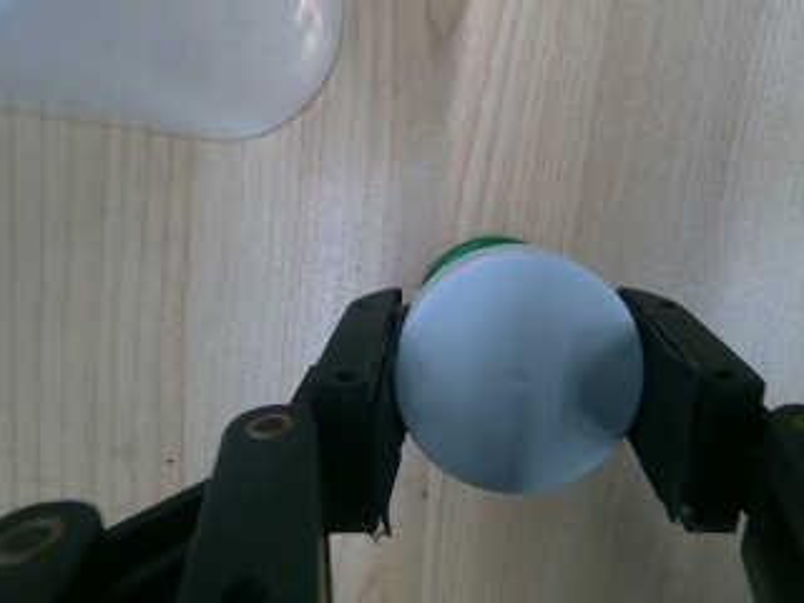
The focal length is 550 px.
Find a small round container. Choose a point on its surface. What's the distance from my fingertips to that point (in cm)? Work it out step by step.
Where the fingertips would meet: pixel (498, 338), depth ~ 11.4 cm
Small round container: pixel (521, 383), depth ~ 8.5 cm
Forward = object depth - fingertip depth = 8.5 - 11.4 = -2.9 cm
Right of the fingertips ~ 0.1 cm
Down from the fingertips ~ 0.5 cm
Total distance = sqrt(forward**2 + right**2 + down**2) = sqrt((-2.9)**2 + 0.1**2 + 0.5**2) = 2.9 cm
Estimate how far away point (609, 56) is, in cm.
12.9
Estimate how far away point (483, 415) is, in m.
0.086
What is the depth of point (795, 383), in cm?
14.3
